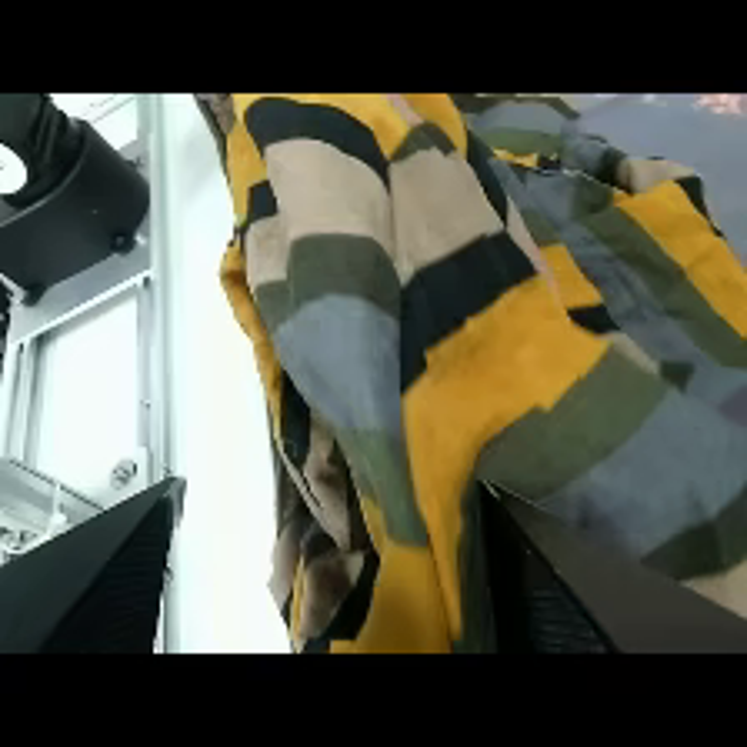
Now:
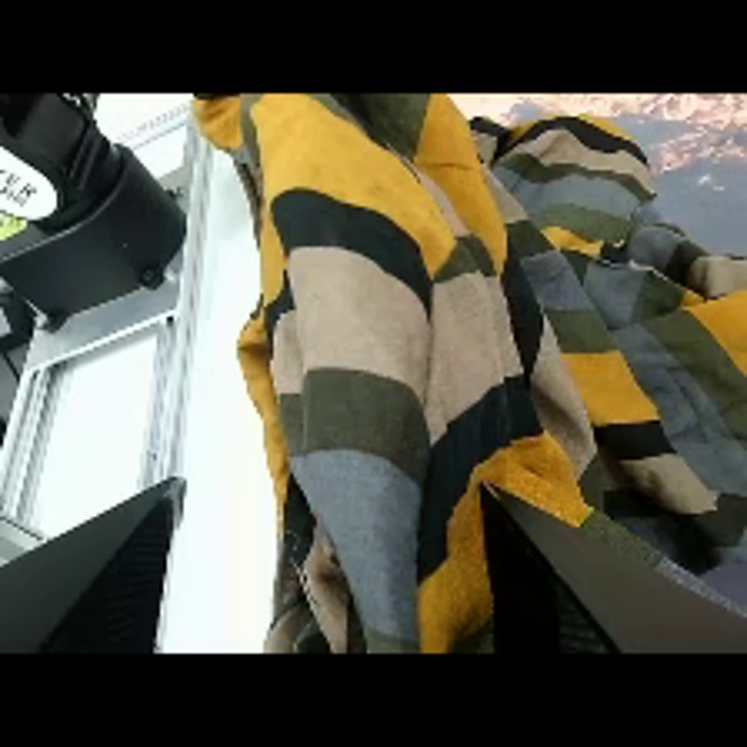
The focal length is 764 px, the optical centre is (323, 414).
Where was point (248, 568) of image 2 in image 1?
[249, 489]
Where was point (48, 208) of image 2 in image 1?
[19, 182]
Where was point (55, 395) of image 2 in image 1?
[42, 366]
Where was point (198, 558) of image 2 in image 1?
[202, 488]
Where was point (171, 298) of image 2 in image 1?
[145, 259]
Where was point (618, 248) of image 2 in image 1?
[552, 161]
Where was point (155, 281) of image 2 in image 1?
[127, 246]
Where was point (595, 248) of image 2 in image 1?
[532, 160]
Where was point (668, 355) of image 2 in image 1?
[604, 246]
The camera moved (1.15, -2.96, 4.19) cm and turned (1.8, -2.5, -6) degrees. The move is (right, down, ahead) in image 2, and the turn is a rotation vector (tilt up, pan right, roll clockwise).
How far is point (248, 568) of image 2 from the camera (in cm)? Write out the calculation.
In image 1: (249, 489)
Lens distortion: small
Without the rotation = (249, 489) rotated by (-1.8, 2.5, 6) degrees = (274, 507)
Parallax in y = 507 - 568 = -61 px
Pixels from centre = 507 - 414 = 93 px
Depth = (focal length * move down - pixels from centre * move ahead) / parallax = (764 * (-2.96) - 93 * 4.19) / (-61) = (-2261.44 - 389.67) / (-61) = -2651.11 / (-61) = 43.5 cm
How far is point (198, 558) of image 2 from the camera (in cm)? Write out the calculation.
In image 1: (202, 488)
Lens distortion: small
Without the rotation = (202, 488) rotated by (-1.8, 2.5, 6) degrees = (227, 500)
Parallax in y = 500 - 558 = -58 px
Pixels from centre = 500 - 414 = 86 px
Depth = (focal length * move down - pixels from centre * move ahead) / parallax = (764 * (-2.96) - 86 * 4.19) / (-58) = (-2261.44 - 360.34) / (-58) = -2621.78 / (-58) = 45.2 cm
